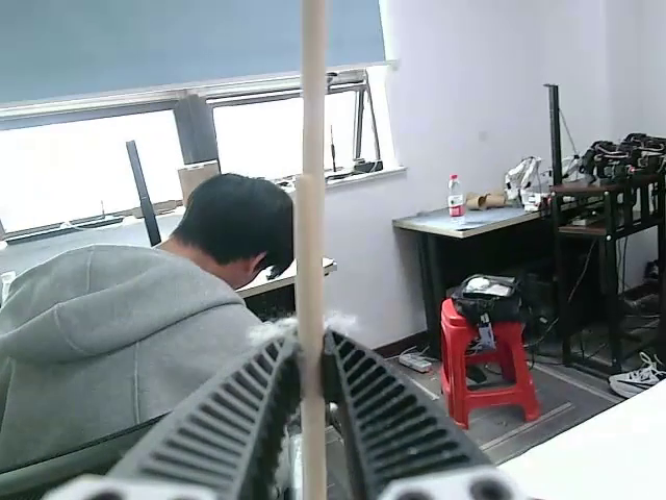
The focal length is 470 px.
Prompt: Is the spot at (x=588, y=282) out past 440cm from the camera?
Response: no

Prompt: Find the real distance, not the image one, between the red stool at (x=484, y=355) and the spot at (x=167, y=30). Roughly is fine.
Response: ~202cm

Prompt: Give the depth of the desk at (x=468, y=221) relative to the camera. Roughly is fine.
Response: ~243cm

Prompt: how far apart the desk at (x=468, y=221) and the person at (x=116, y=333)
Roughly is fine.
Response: ~211cm

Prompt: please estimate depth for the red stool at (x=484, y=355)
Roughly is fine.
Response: ~204cm

